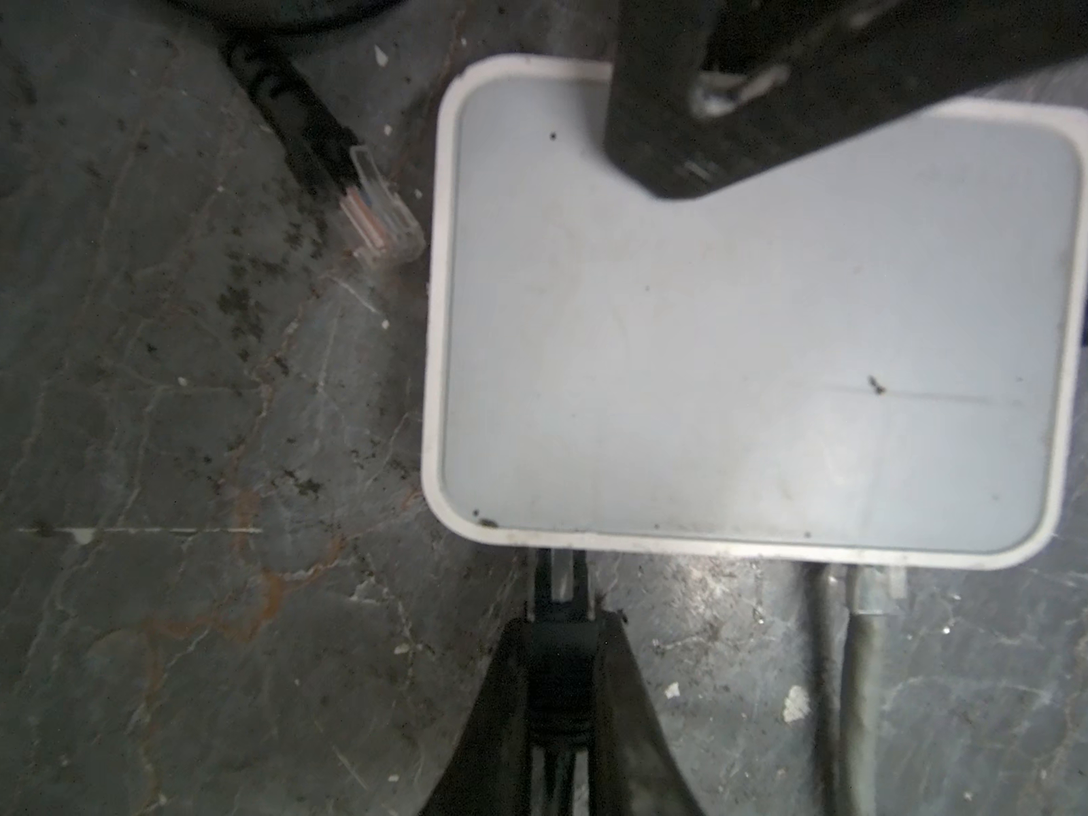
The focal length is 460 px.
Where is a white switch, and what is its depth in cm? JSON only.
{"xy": [758, 353], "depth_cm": 7.8}
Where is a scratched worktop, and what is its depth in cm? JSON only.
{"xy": [122, 495], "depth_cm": 9.3}
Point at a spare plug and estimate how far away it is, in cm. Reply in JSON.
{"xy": [380, 212], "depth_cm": 8.1}
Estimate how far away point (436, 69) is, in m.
0.089
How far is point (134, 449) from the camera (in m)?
0.092
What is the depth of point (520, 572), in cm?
9.6
